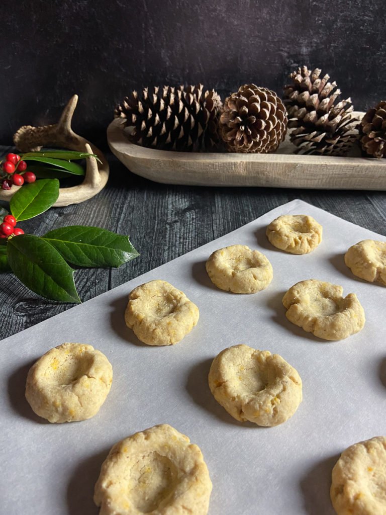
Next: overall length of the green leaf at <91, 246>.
Approximately 0.072 meters.

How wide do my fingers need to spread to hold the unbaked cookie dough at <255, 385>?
Approximately 0.045 meters.

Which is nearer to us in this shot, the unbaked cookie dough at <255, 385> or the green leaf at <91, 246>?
The unbaked cookie dough.

